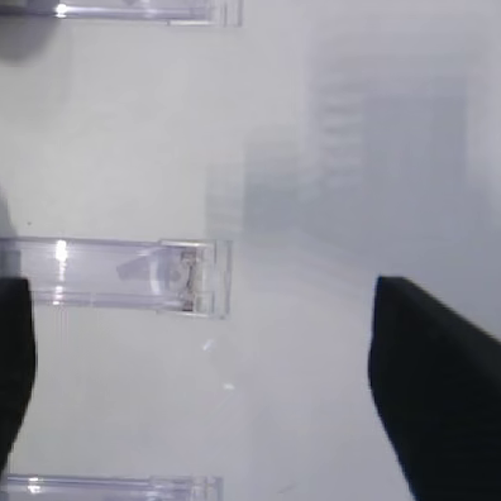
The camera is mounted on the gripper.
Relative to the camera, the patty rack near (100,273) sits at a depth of 32.2 centimeters.
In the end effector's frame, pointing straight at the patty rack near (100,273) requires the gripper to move down.
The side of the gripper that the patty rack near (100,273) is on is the left.
